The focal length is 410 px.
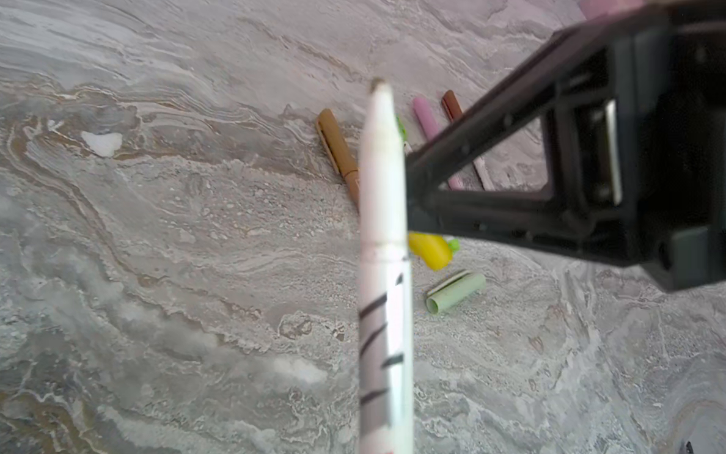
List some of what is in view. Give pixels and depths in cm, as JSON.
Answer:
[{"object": "pink pen", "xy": [426, 117], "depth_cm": 39.5}, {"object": "white pen", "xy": [382, 311], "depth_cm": 7.2}]

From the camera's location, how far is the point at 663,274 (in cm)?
11.1

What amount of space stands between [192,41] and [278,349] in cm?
23.6

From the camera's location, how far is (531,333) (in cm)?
33.0

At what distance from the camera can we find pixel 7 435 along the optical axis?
18.7cm

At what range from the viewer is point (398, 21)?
1.545 feet

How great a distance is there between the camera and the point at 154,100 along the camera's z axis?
0.301 meters

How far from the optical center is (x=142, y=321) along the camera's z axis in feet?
0.753

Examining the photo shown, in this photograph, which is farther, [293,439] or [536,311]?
[536,311]

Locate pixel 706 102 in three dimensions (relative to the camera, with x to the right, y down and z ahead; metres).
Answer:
(0.085, -0.029, 0.098)

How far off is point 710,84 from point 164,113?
0.300m

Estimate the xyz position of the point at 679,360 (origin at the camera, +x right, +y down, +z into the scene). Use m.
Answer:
(0.321, 0.126, 0.387)

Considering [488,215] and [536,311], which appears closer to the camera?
[488,215]

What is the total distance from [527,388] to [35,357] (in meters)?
0.305

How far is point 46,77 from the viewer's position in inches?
10.99

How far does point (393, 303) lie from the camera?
72 millimetres

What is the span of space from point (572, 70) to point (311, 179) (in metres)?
0.227
